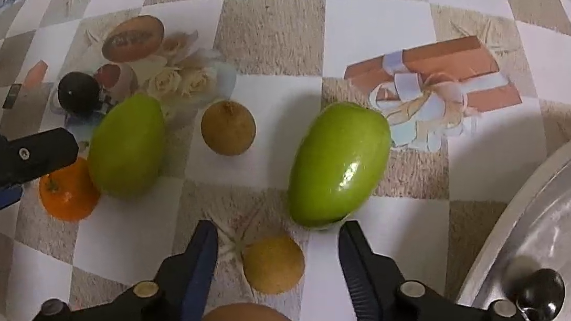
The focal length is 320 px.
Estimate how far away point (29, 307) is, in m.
0.14
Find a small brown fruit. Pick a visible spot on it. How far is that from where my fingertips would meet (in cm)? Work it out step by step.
Where the fingertips would meet: pixel (277, 235), depth ≈ 12.9 cm
Small brown fruit: pixel (274, 264), depth ≈ 12.0 cm
Ahead = object depth - fingertip depth = 12.0 - 12.9 = -0.9 cm
Right of the fingertips ≈ -0.1 cm
Down from the fingertips ≈ 0.9 cm
Total distance = √(ahead² + right² + down²) = √((-0.9)² + (-0.1)² + 0.9²) = 1.3 cm
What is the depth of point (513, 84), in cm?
14.6
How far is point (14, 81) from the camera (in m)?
0.21
